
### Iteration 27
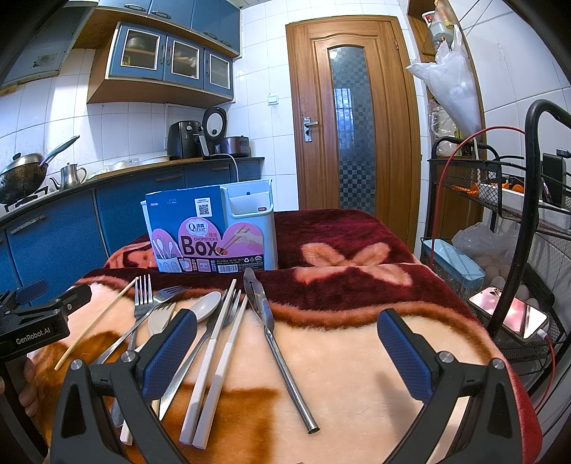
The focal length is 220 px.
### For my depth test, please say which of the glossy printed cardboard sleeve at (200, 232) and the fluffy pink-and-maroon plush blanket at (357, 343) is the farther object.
glossy printed cardboard sleeve

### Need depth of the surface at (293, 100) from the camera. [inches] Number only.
50.9

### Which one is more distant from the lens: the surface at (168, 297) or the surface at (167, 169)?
surface at (167, 169)


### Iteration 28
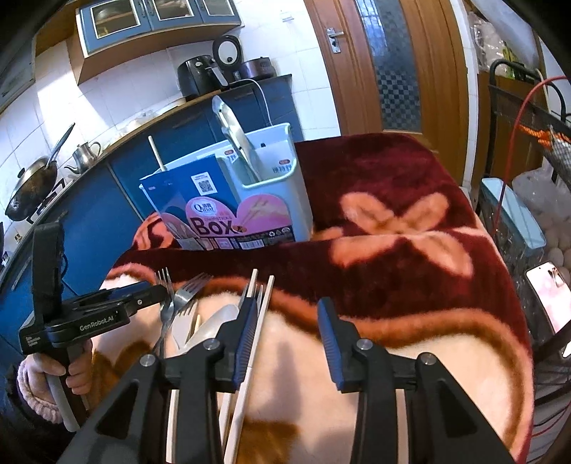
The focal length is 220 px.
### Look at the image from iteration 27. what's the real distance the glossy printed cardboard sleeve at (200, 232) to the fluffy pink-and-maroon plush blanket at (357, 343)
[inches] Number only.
8.4


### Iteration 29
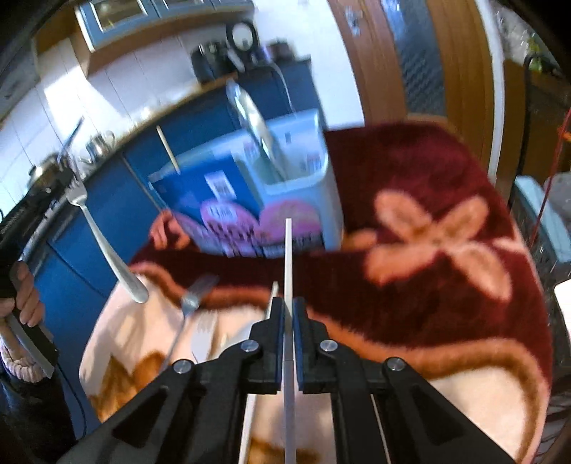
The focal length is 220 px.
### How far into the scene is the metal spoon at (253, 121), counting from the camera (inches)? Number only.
7.2

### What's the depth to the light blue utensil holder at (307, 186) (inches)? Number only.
6.4

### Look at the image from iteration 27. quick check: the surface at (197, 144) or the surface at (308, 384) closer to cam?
surface at (308, 384)

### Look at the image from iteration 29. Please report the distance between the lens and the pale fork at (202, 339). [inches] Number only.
7.0

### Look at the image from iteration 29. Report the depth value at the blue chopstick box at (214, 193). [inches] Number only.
6.9

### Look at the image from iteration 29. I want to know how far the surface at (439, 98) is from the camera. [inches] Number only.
31.0

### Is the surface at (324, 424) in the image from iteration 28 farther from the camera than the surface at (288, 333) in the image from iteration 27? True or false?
false

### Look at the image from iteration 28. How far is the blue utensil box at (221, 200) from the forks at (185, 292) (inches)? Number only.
4.0

